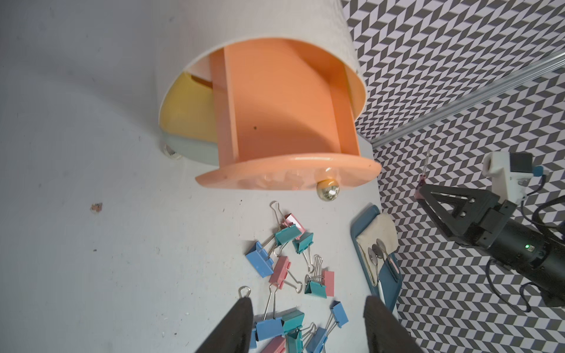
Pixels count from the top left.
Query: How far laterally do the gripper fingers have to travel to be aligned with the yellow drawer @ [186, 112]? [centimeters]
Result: Left by 10.7 cm
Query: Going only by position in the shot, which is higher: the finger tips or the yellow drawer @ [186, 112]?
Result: The yellow drawer @ [186, 112]
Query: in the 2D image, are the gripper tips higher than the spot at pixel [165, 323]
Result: Yes
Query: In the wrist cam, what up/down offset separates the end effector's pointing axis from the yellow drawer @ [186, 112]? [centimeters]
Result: Up by 6.4 cm
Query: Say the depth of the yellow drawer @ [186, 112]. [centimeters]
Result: Approximately 18.8 cm
